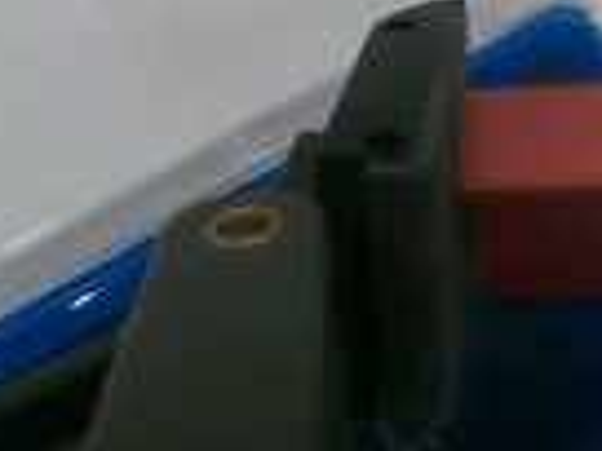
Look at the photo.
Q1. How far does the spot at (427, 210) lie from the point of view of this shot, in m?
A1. ~0.08 metres

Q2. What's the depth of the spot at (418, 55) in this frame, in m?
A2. ~0.10 metres

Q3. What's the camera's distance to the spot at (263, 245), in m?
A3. ~0.08 metres

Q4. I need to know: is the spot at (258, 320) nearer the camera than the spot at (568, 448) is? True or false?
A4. true

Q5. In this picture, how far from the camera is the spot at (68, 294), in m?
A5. ~0.17 metres

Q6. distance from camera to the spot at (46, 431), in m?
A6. ~0.08 metres

